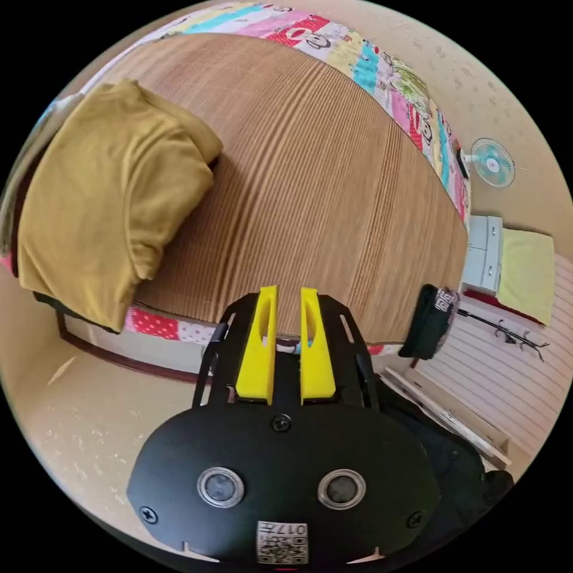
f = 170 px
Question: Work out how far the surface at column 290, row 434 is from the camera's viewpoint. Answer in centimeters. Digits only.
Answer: 4.2

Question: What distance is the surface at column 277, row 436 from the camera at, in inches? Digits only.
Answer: 1.6

